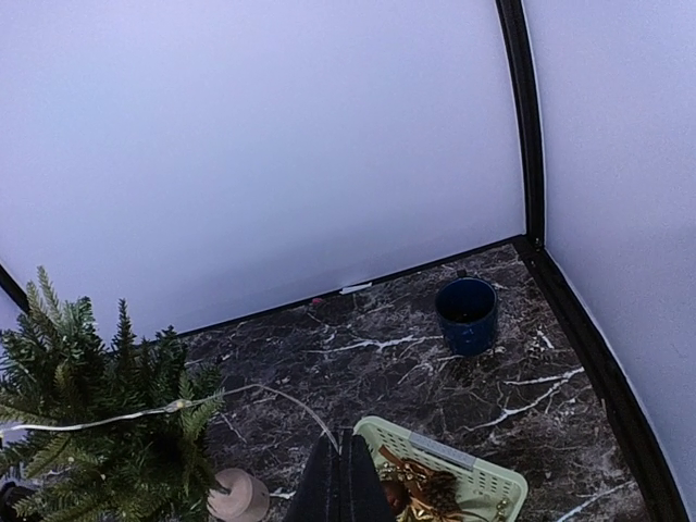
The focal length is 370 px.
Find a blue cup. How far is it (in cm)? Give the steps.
Location: (468, 303)
Edge pixels: (466, 276), (466, 355)
Apparent size = 355 − 276 = 79 px
True size ≈ 11.3 cm
Distance = focal length × true size / apparent size = 370 × 11.3 / 79 = 52.9 cm
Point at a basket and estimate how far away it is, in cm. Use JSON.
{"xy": [486, 484], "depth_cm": 33.9}
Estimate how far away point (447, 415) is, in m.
0.459
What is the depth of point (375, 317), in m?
0.641
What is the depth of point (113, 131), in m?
0.526
